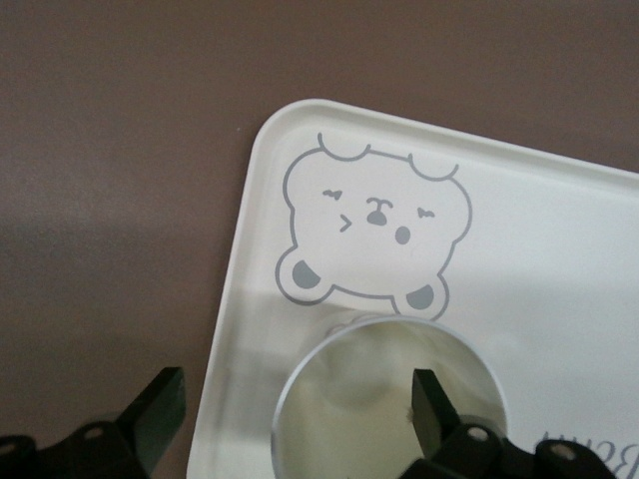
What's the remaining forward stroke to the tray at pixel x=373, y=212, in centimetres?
4.9

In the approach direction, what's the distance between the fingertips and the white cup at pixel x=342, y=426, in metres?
0.030

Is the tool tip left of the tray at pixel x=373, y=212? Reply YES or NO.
YES.

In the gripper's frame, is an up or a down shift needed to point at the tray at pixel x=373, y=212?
up

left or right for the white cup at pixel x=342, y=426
right

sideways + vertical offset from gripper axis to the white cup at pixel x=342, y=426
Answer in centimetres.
2.1 to the right and 3.4 down

